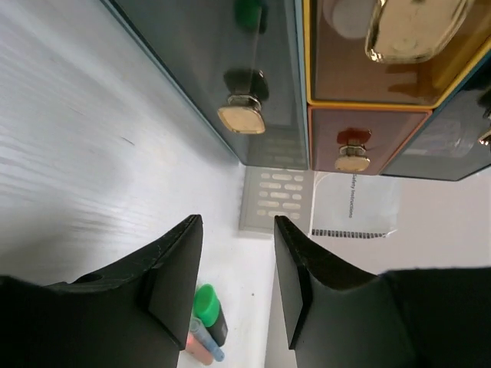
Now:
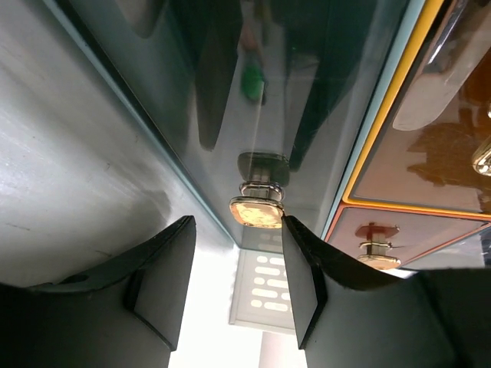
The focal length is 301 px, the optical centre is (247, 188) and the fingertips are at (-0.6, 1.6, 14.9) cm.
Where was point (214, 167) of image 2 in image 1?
[211, 86]
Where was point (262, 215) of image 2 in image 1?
[246, 121]
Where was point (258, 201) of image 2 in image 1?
[241, 109]
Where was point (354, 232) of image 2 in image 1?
[334, 139]
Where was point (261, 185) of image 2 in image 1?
[243, 95]
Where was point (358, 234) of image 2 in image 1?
[337, 140]
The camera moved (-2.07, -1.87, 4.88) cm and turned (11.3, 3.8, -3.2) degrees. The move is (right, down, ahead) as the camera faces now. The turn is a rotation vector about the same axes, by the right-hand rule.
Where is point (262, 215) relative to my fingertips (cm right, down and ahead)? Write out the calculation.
In image 1: (246, 121)
Lens distortion: small
Without the rotation = (246, 121) rotated by (-11.3, -3.8, 3.2) degrees = (228, 181)
Disparity in x = 228 - 262 = -34 px
Pixels from centre = 228 - 247 = -19 px
Depth = (focal length * move right - pixels from centre * move ahead) / disparity = (301 * (-2.07) - (-19) * 4.88) / (-34) = (-623.07 - (-92.72)) / (-34) = -530.35 / (-34) = 15.6 cm
Right of the camera = (x - centre x) * depth / focal length = (262 - 247) * 15.6 / 301 = 0.8 cm
Down from the camera = (y - centre y) * depth / focal length = (215 - 188) * 15.6 / 301 = 1.4 cm
From the fingertips = (right, down, depth) - fingertips = (0.8, 1.4, 15.6) - (-0.6, 1.6, 14.9) = (1.4, -0.2, 0.7) cm
If I closed now, would that point be between the fingertips? maybe
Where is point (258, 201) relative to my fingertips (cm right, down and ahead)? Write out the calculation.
In image 1: (241, 109)
Lens distortion: small
Without the rotation = (241, 109) rotated by (-11.3, -3.8, 3.2) degrees = (224, 169)
Disparity in x = 224 - 258 = -34 px
Pixels from centre = 224 - 247 = -23 px
Depth = (focal length * move right - pixels from centre * move ahead) / disparity = (301 * (-2.07) - (-23) * 4.88) / (-34) = (-623.07 - (-112.24)) / (-34) = -510.83 / (-34) = 15.0 cm
Right of the camera = (x - centre x) * depth / focal length = (258 - 247) * 15.0 / 301 = 0.5 cm
Down from the camera = (y - centre y) * depth / focal length = (201 - 188) * 15.0 / 301 = 0.6 cm
From the fingertips = (right, down, depth) - fingertips = (0.5, 0.6, 15.0) - (-0.6, 1.6, 14.9) = (1.1, -1.0, 0.1) cm
If I closed now, would that point be between the fingertips? maybe
